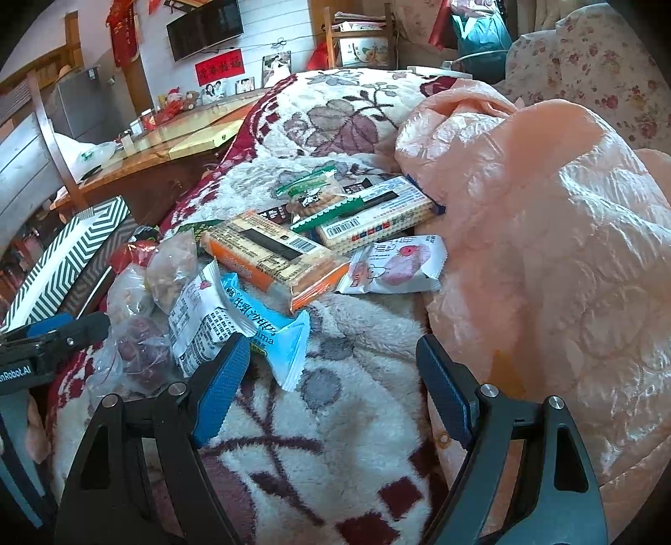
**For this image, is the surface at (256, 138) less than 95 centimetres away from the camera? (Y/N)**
Y

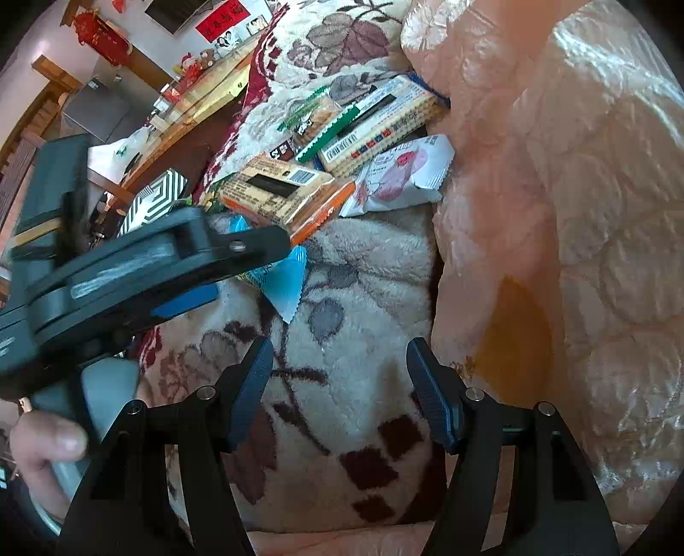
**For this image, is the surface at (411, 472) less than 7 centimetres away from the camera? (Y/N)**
N

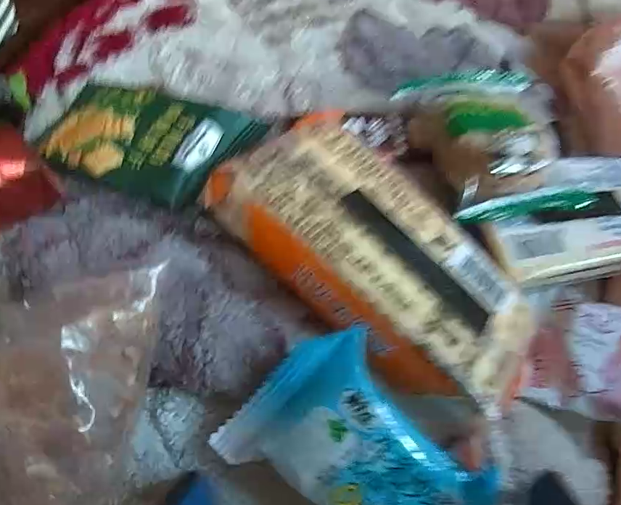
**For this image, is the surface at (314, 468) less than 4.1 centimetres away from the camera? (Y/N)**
N

